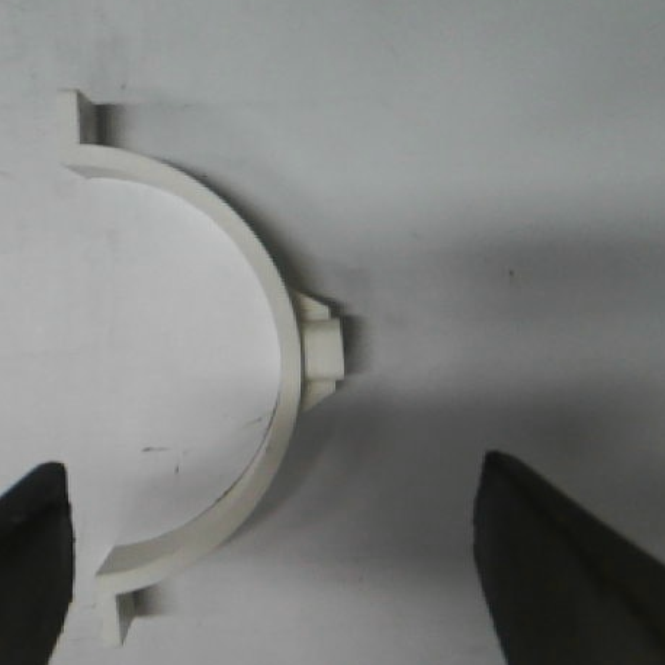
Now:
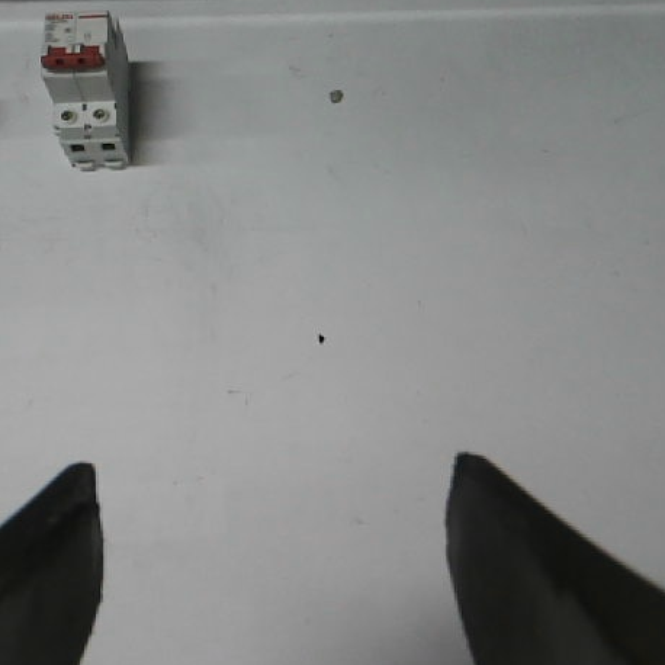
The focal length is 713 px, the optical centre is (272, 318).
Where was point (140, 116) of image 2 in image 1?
out of view
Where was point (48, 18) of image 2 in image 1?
out of view
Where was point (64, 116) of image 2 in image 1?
out of view
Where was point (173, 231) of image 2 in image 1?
[27, 111]
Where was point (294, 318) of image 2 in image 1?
[260, 301]
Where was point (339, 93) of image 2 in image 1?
out of view
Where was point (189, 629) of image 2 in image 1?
out of view
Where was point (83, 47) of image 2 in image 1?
out of view
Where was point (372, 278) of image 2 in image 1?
[414, 218]
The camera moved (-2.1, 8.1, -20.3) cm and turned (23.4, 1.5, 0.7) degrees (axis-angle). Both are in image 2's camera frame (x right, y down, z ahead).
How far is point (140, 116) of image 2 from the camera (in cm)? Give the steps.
Same point in image 1: out of view, so can't triangulate
Depth by eye: about 45.5 cm
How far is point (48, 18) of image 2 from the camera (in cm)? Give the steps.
Same point in image 1: out of view, so can't triangulate
Depth by eye: about 39.5 cm
